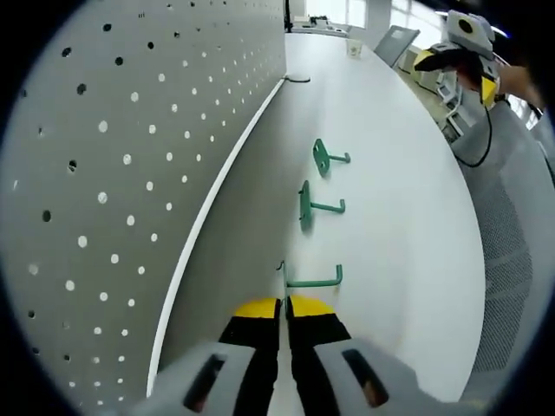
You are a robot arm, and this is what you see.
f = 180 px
depth reading for the surface at column 231, row 257 (cm): 15
depth reading for the surface at column 432, row 151 (cm): 21
depth reading for the surface at column 166, row 99 (cm): 9
depth reading for the surface at column 402, row 275 (cm): 13
depth reading for the surface at column 302, row 311 (cm): 8
depth reading for the surface at column 346, row 156 (cm): 20
Distance (the surface at column 346, row 156, the surface at column 302, row 311) (cm): 18
camera range to the surface at column 253, row 157 (cm): 21
